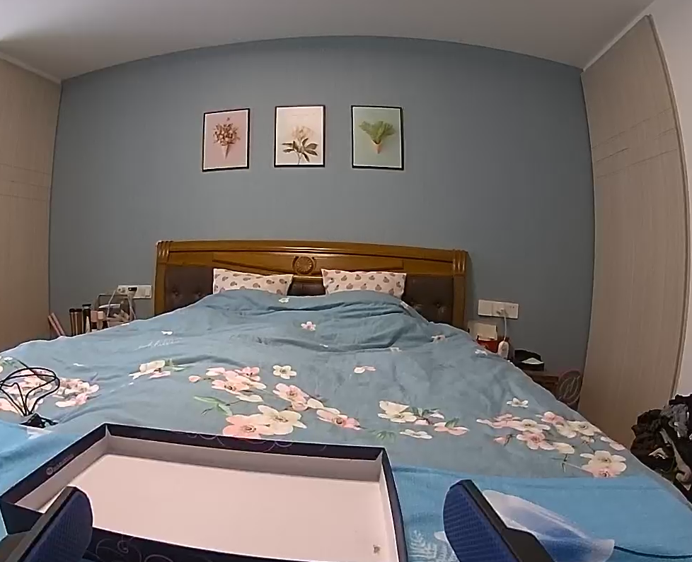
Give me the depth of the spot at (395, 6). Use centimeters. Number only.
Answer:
208.8
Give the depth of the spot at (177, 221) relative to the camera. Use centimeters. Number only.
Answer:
252.9
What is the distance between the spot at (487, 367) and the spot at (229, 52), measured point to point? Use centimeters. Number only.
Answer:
242.0
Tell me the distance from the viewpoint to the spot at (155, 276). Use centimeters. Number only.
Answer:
245.2
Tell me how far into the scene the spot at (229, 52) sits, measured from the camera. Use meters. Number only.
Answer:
2.500
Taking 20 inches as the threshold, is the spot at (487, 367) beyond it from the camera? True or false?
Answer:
True.
